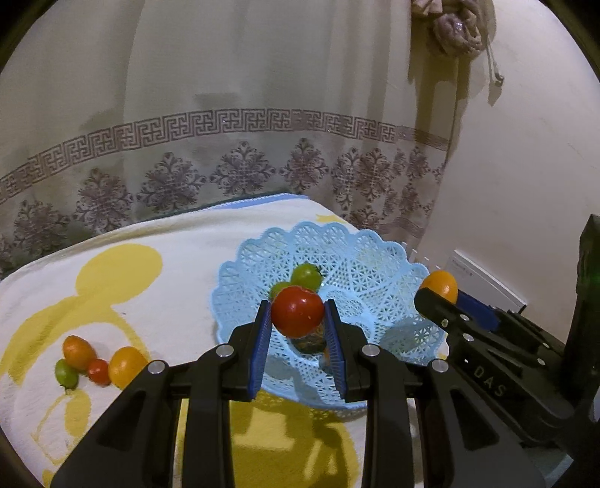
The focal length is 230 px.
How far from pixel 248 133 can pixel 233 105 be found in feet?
0.221

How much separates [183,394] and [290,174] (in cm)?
51.6

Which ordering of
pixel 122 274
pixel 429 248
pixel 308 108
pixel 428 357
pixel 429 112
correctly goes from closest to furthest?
pixel 428 357
pixel 122 274
pixel 308 108
pixel 429 112
pixel 429 248

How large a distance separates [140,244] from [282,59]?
441 millimetres

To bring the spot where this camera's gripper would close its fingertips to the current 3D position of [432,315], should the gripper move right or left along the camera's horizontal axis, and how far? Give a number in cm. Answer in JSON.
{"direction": "right", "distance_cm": 9.2}

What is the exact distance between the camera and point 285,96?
407 millimetres

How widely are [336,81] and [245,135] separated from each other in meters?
0.244

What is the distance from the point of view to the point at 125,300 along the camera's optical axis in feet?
0.710

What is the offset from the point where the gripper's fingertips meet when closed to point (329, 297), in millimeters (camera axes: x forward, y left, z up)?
(126, -36, -22)

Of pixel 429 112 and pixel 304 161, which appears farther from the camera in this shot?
pixel 429 112

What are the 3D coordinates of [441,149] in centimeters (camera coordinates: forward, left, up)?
(69.6, -55.1, 37.5)

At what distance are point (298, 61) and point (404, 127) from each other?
1.527 ft

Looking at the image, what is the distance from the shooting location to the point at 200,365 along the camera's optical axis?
0.068 m

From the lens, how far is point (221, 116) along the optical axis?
373mm

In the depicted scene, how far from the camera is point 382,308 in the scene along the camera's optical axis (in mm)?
239

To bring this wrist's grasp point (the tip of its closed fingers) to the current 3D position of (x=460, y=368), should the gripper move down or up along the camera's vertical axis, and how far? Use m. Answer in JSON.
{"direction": "down", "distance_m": 0.023}

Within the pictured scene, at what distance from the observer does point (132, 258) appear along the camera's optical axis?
0.280 m

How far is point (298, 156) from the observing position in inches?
20.32

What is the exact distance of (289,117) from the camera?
43.9 cm

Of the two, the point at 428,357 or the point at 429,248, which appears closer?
the point at 428,357

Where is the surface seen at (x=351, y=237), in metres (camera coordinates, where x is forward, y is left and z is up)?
(0.281, -0.067, 0.012)

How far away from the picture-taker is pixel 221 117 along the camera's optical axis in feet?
1.229

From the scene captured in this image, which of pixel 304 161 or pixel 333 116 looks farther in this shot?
pixel 304 161

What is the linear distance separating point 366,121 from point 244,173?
31.1 centimetres

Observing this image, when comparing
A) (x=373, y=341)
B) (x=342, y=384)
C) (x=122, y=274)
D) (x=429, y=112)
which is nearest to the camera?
(x=342, y=384)

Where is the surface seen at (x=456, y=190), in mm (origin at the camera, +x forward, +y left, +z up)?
(748, -637, 230)

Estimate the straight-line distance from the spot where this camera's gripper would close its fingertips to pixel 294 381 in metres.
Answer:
0.072
